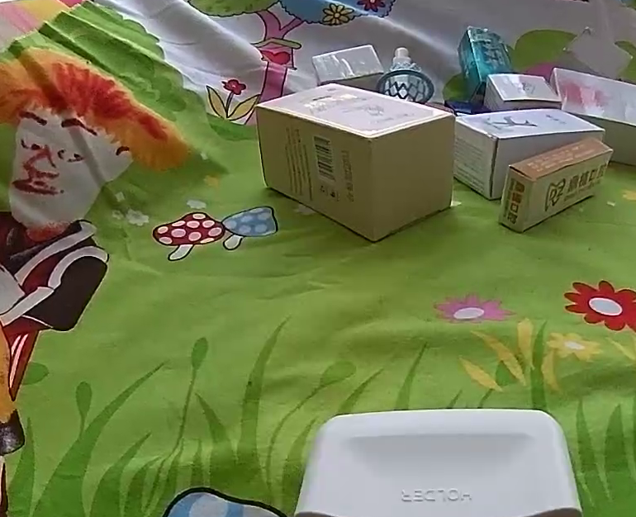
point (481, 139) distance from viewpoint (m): 0.249
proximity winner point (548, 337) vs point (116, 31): point (548, 337)
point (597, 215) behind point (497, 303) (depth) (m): 0.058
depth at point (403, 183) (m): 0.225
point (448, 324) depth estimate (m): 0.175
